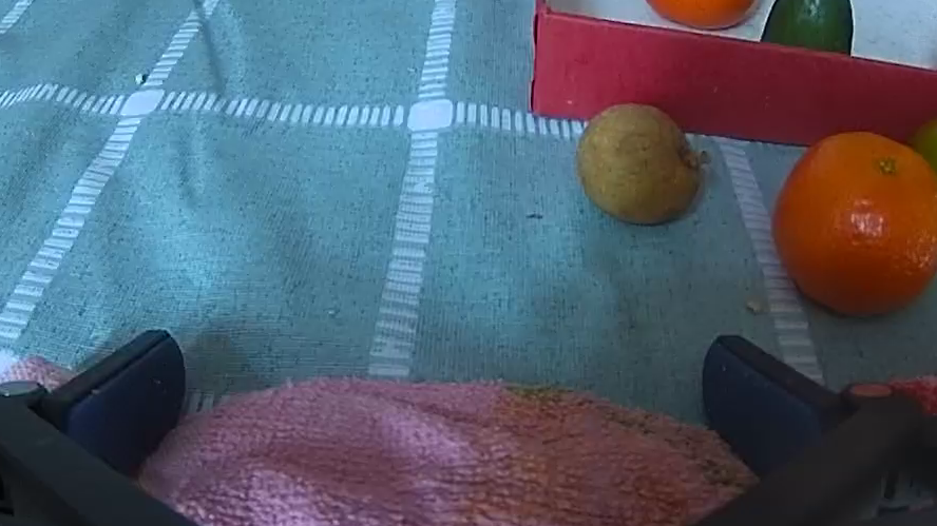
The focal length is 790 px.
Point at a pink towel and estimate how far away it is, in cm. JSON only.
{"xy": [446, 468], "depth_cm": 11.4}
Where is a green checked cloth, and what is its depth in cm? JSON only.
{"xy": [149, 140], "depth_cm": 21.7}
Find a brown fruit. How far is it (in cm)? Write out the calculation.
Position in the image: (636, 163)
Edges: (600, 112), (672, 220)
Span in the image = sqrt((672 - 600)^2 + (220 - 112)^2) = 130 px
Physical span: about 3.1 cm
Depth = focal length * physical span / span in the image = 790 * 3.1 / 130 = 18.8 cm
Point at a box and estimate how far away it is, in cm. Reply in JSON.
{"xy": [686, 90], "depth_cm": 21.1}
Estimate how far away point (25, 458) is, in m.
0.074
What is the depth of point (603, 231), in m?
0.191
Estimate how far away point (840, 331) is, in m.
0.162
